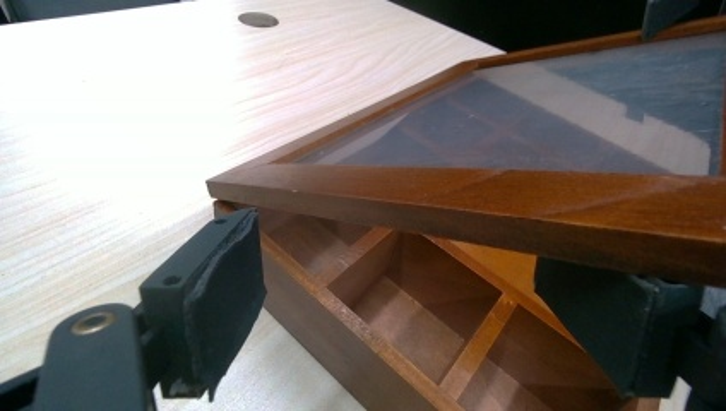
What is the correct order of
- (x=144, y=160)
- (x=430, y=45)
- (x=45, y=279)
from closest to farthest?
(x=45, y=279), (x=144, y=160), (x=430, y=45)

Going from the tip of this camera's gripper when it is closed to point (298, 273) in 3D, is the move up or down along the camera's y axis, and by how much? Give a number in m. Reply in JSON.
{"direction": "down", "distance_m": 0.021}

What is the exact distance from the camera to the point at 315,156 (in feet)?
0.635

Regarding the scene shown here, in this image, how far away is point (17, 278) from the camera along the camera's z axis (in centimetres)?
18.8

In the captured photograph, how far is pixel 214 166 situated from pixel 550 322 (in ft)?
0.760

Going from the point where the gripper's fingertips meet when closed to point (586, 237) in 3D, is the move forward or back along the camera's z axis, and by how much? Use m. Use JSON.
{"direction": "back", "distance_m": 0.049}

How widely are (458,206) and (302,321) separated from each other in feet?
0.377

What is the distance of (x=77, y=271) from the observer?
0.644ft

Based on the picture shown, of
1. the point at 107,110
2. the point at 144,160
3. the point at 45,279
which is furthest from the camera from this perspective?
the point at 107,110

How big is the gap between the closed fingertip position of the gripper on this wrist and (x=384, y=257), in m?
0.088

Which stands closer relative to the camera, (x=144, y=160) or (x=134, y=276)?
(x=134, y=276)

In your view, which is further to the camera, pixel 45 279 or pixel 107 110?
pixel 107 110

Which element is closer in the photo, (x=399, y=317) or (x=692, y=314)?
(x=692, y=314)

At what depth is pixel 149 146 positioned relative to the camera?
272mm

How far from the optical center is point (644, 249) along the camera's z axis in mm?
60

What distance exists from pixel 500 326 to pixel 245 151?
0.717 feet

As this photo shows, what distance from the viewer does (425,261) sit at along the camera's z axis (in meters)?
0.193

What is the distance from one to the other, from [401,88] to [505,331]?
0.296 m

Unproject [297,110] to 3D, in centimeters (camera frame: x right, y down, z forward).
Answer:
(-6.0, -8.7, 33.9)

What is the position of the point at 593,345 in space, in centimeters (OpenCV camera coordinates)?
(4.7, 2.8, 7.5)

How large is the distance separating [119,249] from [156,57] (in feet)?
0.779

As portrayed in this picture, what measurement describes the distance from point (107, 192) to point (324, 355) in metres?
0.178

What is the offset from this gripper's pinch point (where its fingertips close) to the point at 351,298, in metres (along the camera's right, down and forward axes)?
(-0.016, 0.042, 0.083)

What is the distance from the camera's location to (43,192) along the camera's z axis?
22.8 centimetres

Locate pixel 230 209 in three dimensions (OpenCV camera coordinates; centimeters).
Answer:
(-6.4, 0.2, 17.8)

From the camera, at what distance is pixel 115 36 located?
1.242 feet

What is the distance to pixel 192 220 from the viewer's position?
23.3cm
